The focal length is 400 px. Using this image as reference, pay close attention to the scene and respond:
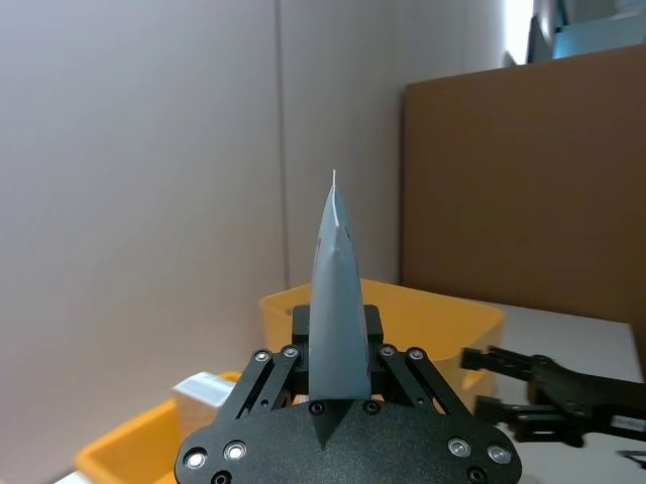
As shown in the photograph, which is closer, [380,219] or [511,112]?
[511,112]

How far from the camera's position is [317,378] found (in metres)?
0.14

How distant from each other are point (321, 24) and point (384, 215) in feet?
1.43

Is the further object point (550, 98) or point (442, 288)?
point (442, 288)

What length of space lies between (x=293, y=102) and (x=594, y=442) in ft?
2.01

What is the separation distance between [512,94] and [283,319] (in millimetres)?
656

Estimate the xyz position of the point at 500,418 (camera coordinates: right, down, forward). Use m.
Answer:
(0.127, 0.125, 0.282)

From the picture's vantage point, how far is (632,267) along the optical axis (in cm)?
73.3

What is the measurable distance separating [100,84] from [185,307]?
0.27 m

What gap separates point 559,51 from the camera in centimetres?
275.9

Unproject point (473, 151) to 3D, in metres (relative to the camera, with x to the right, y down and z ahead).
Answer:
(0.332, -0.202, 0.868)

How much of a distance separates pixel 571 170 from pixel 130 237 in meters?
0.78

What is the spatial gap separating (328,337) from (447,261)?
874 mm

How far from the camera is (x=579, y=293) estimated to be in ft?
2.61

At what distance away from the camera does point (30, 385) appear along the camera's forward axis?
36.9cm

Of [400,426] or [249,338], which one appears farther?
[249,338]

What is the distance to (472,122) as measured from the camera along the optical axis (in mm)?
857

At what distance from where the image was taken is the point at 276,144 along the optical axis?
0.62 m

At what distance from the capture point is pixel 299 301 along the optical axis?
634mm

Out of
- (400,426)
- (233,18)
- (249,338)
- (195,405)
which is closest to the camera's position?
(400,426)

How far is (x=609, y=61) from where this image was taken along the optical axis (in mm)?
693

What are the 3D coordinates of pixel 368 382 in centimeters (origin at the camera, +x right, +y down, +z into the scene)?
(1.7, 5.0, 14.3)

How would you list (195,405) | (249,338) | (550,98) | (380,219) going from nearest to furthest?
(195,405)
(249,338)
(550,98)
(380,219)
